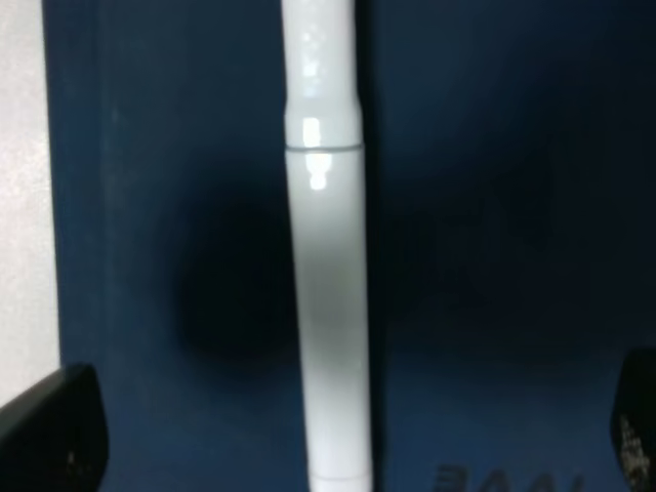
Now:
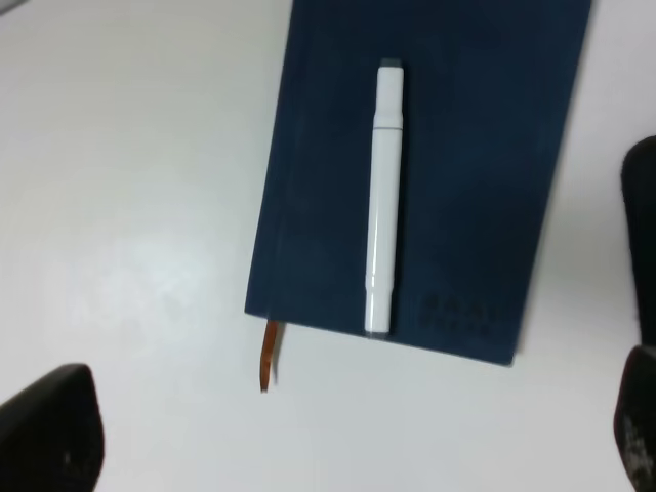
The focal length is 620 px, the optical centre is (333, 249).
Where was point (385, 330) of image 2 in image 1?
out of view
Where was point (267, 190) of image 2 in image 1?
[63, 295]
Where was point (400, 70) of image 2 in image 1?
out of view
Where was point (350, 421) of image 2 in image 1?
out of view
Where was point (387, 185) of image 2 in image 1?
[339, 286]
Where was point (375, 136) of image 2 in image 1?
[297, 167]
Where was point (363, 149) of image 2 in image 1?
[272, 189]
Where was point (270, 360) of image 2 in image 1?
out of view
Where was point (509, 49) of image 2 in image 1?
out of view
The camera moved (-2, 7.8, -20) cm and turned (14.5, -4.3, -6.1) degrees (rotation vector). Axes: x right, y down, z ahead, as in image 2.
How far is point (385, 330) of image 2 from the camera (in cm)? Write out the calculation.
Same point in image 1: out of view, so can't triangulate
Depth ≈ 34.4 cm
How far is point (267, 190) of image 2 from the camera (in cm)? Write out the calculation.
Same point in image 1: (63, 295)
Lens distortion: small
Without the rotation = (63, 295) rotated by (-14.5, 4.3, 6.1) degrees = (94, 427)
Parallax in y = 427 - 190 = 237 px
Pixels from centre = 427 - 249 = 178 px
Depth = (focal length × move down - pixels from centre × move ahead) / parallax = (620 × 7.8 - 178 × (-20)) / 237 = (4836 - (-3560)) / 237 = 8396 / 237 = 35.4 cm
